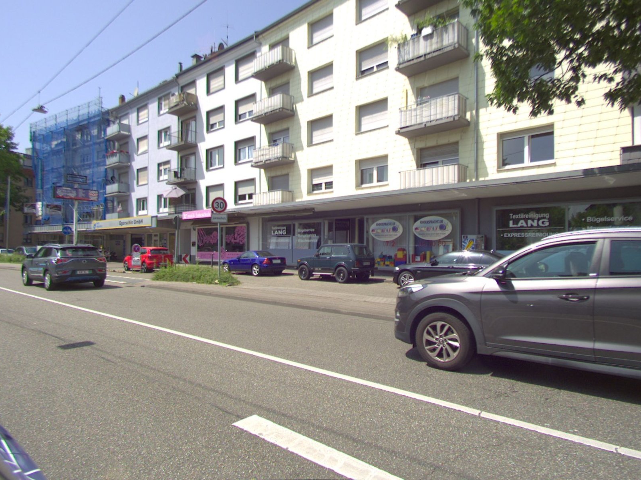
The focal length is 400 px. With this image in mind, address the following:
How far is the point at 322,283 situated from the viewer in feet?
55.9

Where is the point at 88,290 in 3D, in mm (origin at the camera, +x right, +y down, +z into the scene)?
(-8500, 1789, 14561)

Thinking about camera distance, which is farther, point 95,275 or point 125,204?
point 125,204

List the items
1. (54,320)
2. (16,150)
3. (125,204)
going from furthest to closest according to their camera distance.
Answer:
(16,150) > (125,204) > (54,320)

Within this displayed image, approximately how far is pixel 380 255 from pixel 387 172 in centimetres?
411

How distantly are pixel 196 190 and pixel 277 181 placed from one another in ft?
29.6

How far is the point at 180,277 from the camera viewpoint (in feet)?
53.7

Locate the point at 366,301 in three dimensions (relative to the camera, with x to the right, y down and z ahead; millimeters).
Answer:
(1275, 1657, 11079)

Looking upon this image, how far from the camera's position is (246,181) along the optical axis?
1081 inches

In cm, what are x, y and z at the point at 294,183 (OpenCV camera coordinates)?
(-156, -333, 2410)

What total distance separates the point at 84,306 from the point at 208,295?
3.36 m

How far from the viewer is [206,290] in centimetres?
1327

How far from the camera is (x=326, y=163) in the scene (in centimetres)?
2231

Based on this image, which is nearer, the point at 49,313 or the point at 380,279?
the point at 49,313

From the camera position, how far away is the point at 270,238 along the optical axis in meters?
25.9

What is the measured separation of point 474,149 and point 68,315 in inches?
599

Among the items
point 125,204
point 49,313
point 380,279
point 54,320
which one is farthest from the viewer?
point 125,204

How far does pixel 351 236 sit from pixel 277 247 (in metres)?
5.14

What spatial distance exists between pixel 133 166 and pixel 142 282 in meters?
24.9

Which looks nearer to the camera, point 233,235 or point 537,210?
point 537,210

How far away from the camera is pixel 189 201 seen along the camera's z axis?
32390 mm

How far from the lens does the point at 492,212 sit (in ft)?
53.0

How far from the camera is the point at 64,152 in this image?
43664 mm
